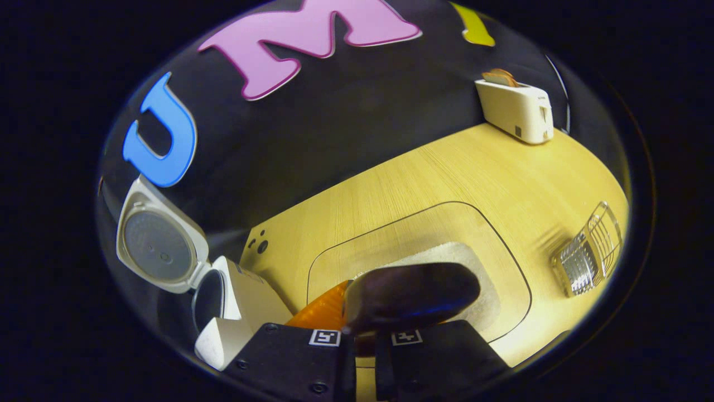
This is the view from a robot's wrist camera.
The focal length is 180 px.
Looking at this photo, what's the depth of point 454,248? (Unit: cm)
22 cm
Let me know the depth of point 257,272. (Unit: cm)
44 cm
Is point 437,101 less than 14 cm from the camera?
no
Which is more close to camera, point 285,120 or point 384,119?
point 285,120
the camera and point 242,191 less than 20 cm apart?
no
How far apart, point to point, are point 437,101 and point 454,248? (Unit: cm)
37 cm
